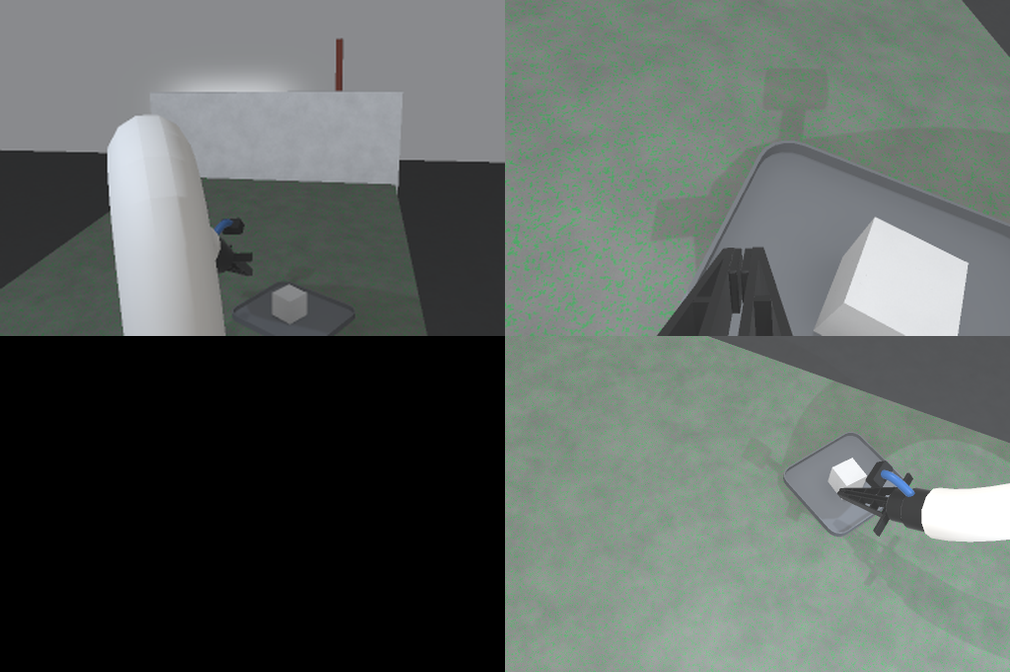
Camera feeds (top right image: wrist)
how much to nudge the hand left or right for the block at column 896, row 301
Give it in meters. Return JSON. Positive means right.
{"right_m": 0.062}
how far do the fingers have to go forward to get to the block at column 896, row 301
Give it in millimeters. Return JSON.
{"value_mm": 35}
